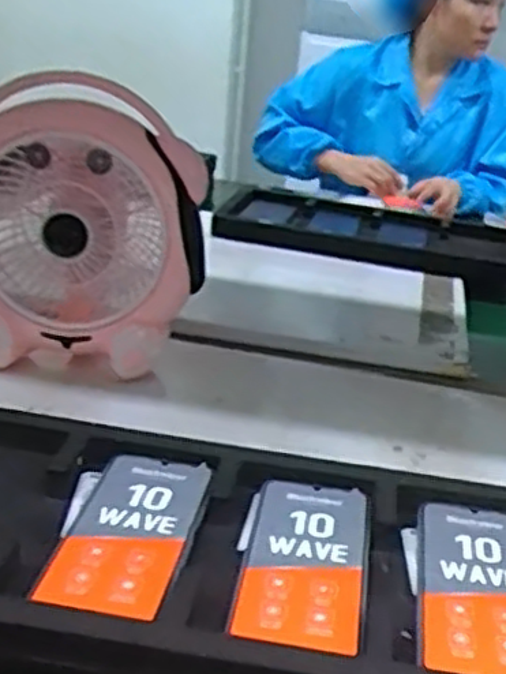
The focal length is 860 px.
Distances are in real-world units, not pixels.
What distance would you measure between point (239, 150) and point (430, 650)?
2.412 m

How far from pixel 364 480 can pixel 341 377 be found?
0.296 metres

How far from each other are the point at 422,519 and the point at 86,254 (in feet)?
1.400

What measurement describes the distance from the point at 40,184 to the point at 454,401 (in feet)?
1.549

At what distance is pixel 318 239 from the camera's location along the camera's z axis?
1.357 metres

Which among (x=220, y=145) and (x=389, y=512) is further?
(x=220, y=145)

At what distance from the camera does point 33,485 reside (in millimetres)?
604

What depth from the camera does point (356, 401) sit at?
89.5 cm

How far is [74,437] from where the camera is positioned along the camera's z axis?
2.093ft

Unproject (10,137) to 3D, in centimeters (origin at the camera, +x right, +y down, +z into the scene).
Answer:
(-22.3, -18.3, 81.8)

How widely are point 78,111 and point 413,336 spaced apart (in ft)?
1.590

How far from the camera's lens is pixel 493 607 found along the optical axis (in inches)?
20.38

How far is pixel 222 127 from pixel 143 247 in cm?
188.2

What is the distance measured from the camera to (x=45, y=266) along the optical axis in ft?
3.125

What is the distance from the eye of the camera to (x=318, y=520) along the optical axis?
584 millimetres

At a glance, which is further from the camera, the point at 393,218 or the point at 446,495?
the point at 393,218

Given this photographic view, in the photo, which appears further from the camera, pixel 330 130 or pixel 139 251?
pixel 330 130

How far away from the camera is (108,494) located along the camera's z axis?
23.34 inches

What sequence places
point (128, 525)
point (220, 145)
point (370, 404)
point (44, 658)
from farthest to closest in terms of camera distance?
1. point (220, 145)
2. point (370, 404)
3. point (128, 525)
4. point (44, 658)

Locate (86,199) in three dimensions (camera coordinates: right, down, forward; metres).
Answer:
(-0.165, -0.135, 0.874)

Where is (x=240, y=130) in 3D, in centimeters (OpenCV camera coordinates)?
(-3.6, -63.8, 271.8)

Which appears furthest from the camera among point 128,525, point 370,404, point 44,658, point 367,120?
point 367,120

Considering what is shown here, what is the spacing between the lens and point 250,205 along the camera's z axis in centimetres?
140.6
